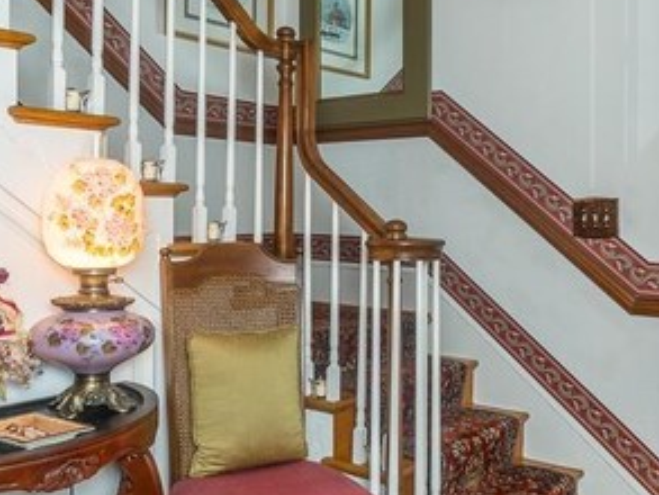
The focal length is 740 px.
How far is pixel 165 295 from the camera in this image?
2.45m

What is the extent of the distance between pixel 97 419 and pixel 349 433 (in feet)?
3.25

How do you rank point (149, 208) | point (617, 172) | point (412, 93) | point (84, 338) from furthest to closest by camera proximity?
point (412, 93) > point (617, 172) > point (149, 208) > point (84, 338)

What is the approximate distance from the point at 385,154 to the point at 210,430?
1.94 metres

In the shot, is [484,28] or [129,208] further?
[484,28]

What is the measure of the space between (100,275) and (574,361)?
6.57 ft

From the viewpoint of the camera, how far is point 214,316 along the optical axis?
251 cm

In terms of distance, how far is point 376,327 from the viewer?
2.38 metres

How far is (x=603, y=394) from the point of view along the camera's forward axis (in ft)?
9.98

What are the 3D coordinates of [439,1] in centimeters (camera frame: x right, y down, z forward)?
(55, -122, 353)

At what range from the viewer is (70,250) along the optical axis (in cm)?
201

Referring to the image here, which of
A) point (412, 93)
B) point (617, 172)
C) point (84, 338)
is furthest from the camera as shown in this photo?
point (412, 93)

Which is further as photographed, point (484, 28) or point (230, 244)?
point (484, 28)

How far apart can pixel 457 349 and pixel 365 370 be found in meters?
0.97

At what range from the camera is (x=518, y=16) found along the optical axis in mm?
3238

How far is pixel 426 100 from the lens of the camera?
357 cm

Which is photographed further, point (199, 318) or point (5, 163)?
point (199, 318)

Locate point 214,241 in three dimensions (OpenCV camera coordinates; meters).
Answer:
(-0.37, -0.02, 2.54)

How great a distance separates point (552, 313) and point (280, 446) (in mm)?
1434

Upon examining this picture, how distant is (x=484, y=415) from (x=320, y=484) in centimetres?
128

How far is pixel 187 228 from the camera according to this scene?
3584 mm

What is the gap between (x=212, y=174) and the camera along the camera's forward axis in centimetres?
375

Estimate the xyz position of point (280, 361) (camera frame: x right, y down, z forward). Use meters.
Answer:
(-0.14, 0.35, 2.40)
